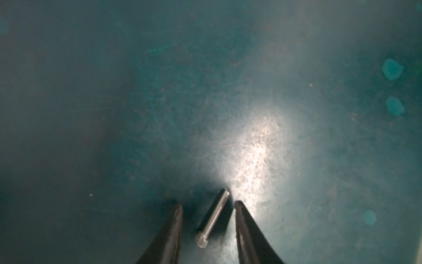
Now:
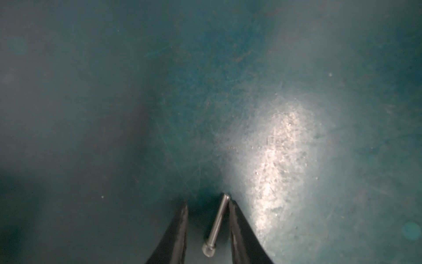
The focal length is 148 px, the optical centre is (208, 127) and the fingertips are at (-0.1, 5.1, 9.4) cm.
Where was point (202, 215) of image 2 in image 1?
[197, 210]
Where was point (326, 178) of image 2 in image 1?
[307, 173]
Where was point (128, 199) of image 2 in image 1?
[120, 197]
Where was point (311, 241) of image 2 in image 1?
[294, 230]
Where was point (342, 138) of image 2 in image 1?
[319, 139]
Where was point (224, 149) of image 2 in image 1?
[221, 146]
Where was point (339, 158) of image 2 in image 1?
[316, 156]
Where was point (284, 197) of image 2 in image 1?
[272, 191]
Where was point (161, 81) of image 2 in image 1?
[162, 77]
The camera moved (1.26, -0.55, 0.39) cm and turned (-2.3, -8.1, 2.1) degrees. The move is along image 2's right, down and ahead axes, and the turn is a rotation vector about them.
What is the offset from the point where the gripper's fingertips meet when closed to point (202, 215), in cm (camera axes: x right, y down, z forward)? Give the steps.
In image 1: (197, 210)
Lens distortion: small
Without the rotation = (197, 210) rotated by (2.3, 8.1, -2.1) degrees = (221, 202)
Parallax in x = 221 − 202 = 19 px
Pixels from centre = 221 − 208 = 13 px
Depth = (focal length × move right − pixels from centre × move ahead) ÷ parallax = (148 × 1.26 − 13 × 0.39) ÷ 19 = (186.48 − 5.07) ÷ 19 = 181.41 ÷ 19 = 9.5 cm
Right of the camera ≈ -0.4 cm
Down from the camera ≈ 5.3 cm
Offset = (right, down, depth) − fingertips = (-0.4, 5.3, 9.5) − (-0.1, 5.1, 9.4) = (-0.3, 0.2, 0.1) cm
Between the fingers? yes
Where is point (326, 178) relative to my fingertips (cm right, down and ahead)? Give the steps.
In image 1: (307, 173)
Lens distortion: small
Without the rotation = (307, 173) rotated by (2.3, 8.1, -2.1) degrees = (341, 167)
Parallax in x = 341 − 326 = 15 px
Pixels from centre = 341 − 208 = 133 px
Depth = (focal length × move right − pixels from centre × move ahead) ÷ parallax = (148 × 1.26 − 133 × 0.39) ÷ 15 = (186.48 − 51.87) ÷ 15 = 134.61 ÷ 15 = 9.0 cm
Right of the camera ≈ 7.2 cm
Down from the camera ≈ 2.9 cm
Offset = (right, down, depth) − fingertips = (7.2, 2.9, 9.0) − (-0.1, 5.1, 9.4) = (7.3, -2.2, -0.4) cm
Between the fingers? no
